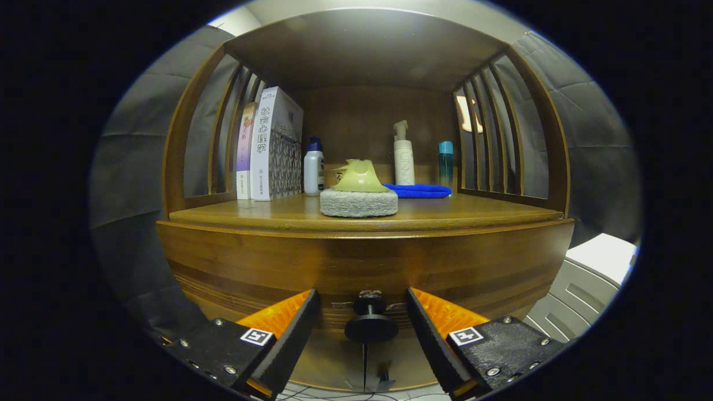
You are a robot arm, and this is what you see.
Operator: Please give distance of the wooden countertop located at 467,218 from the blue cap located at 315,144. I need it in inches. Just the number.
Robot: 12.6
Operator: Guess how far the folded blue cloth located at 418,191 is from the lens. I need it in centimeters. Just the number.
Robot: 32.6
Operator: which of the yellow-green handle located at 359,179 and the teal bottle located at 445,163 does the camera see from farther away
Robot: teal bottle
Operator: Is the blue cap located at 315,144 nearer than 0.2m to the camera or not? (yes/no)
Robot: no
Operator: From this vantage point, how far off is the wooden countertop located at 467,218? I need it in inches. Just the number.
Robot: 5.9
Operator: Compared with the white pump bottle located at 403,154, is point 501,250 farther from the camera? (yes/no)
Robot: no
